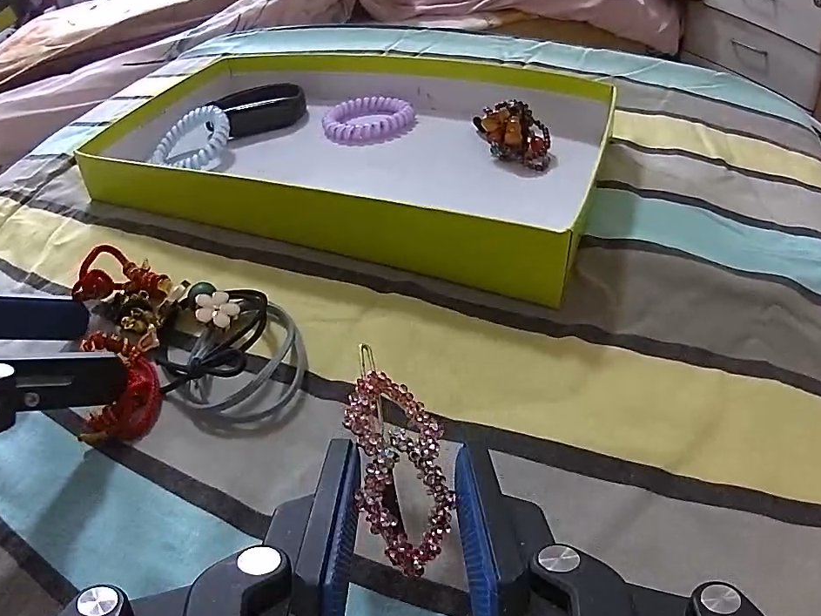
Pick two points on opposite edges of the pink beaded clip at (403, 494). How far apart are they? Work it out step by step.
Actual span ≈ 5.3 cm
Edges: (387, 375), (415, 577)
Apparent span = √((415 − 387)² + (577 − 375)²) = 204 px
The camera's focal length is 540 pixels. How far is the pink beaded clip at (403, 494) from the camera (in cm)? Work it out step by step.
Distance = focal length × actual span / apparent span = 540 × 5.3 / 204 = 14.0 cm
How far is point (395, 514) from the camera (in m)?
0.128
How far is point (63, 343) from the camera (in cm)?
20.2
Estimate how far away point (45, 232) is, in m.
0.265
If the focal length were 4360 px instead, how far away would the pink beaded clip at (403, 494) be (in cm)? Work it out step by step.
Distance = focal length × actual span / apparent span = 4360 × 5.3 / 204 = 113.3 cm
